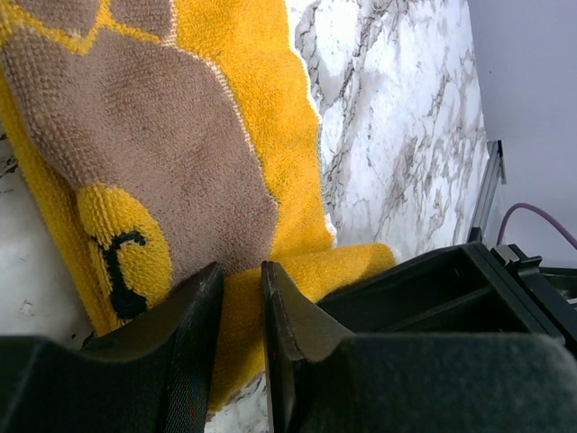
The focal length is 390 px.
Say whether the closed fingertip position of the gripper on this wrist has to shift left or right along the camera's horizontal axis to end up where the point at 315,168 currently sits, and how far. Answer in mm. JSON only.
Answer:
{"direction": "right", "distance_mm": 32}

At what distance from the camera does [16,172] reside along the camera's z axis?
3.84 inches

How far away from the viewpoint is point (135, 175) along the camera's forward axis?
0.11 metres

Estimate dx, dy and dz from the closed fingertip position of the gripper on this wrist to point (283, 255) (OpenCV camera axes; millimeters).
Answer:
(16, -3, 24)

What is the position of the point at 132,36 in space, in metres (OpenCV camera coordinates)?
(-0.046, -0.053, 0.111)

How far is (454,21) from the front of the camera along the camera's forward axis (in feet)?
1.58

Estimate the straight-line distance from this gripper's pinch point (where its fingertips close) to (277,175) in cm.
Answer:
4.3

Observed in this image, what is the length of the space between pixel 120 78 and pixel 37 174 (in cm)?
3.5

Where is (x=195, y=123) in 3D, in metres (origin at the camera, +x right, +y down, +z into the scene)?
(-0.031, -0.031, 0.129)

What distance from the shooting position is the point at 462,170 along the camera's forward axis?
1.672 ft

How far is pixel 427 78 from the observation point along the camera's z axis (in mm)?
393

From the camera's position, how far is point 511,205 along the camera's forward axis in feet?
2.49

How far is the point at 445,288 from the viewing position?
167 mm

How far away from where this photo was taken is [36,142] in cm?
9.0

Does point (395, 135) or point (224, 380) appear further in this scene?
point (395, 135)

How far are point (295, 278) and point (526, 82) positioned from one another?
0.61 metres

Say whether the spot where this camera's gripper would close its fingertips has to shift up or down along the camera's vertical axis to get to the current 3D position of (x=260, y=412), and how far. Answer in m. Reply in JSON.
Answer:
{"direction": "down", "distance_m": 0.072}

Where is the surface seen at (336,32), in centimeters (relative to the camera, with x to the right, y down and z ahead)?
(2.9, -11.2, 24.1)

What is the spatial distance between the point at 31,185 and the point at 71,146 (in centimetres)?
1.6

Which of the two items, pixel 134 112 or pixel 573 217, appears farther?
pixel 573 217

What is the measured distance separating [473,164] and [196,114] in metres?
0.53

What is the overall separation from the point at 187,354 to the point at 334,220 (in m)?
0.17

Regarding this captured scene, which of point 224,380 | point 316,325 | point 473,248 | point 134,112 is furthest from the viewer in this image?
point 473,248

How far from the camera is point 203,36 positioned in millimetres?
133

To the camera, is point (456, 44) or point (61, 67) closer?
point (61, 67)

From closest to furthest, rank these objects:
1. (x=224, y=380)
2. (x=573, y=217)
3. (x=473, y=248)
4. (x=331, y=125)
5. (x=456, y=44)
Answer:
(x=224, y=380), (x=473, y=248), (x=331, y=125), (x=456, y=44), (x=573, y=217)

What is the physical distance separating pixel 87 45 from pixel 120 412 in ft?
0.30
